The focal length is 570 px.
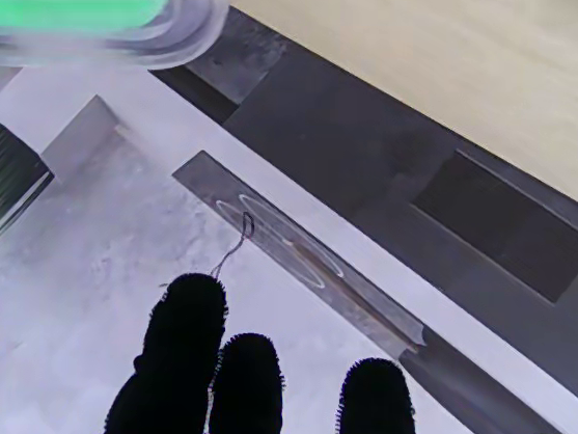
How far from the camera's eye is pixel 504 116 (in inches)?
13.06

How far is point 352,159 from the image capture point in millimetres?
476

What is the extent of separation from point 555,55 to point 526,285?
0.769 feet

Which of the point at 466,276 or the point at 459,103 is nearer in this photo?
the point at 459,103

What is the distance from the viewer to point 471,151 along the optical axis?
46.9 cm

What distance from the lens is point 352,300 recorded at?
452 millimetres

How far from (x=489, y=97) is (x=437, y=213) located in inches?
6.09

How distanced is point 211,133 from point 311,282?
0.499 feet

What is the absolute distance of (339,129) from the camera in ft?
1.581

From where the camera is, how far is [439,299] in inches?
17.70

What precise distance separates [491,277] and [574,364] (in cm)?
8.0

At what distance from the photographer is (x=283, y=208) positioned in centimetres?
46.7

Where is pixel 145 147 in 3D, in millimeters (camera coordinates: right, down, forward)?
(-125, -61, 486)

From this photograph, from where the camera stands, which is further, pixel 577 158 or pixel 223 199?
pixel 223 199

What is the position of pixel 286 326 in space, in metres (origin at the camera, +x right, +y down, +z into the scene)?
(-0.003, 0.086, 0.450)

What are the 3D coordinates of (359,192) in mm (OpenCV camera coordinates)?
(53, -19, 469)

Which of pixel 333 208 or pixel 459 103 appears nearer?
pixel 459 103

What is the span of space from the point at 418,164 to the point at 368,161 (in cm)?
3.7

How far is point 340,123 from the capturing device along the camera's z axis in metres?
0.483

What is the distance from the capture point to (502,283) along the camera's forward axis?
1.475 feet

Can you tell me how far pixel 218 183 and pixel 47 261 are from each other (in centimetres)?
16.4
